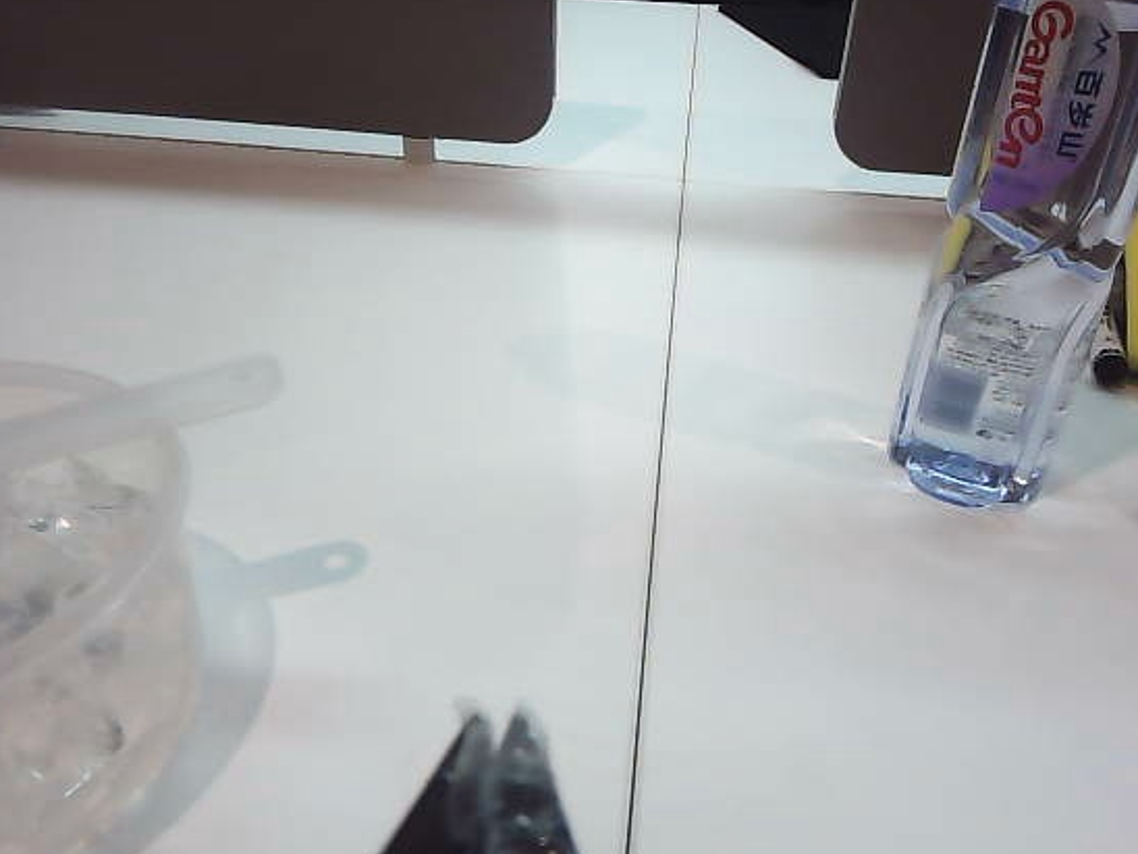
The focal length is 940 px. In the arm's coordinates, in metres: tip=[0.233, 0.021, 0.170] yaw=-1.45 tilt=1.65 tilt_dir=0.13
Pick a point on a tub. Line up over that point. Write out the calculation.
Tub: pixel (38, 599)
Going straight down, the gripper lands: below the picture
Gap right in the picture ≈ -0.152 m
Gap up in the picture ≈ 0.146 m
Picture right, in the arm's axes = (cos(yaw), sin(yaw)) = (cos(-1.45), sin(-1.45)) = (0.121, -0.993)
Picture up, in the arm's axes = (-sin(yaw), cos(yaw)) = (0.993, 0.121)
Move = gap right × picture right + gap up × picture up = -0.152 × (0.121, -0.993) + 0.146 × (0.993, 0.121) = (0.127, 0.169) m
New position = tip + move = (0.233, 0.021) + (0.127, 0.169) = (0.360, 0.190) m
Distance to move = √(0.127² + 0.169²) = 0.211 m
Lined up already (within 0.02 m)? 0.211 ≥ 0.02, so no
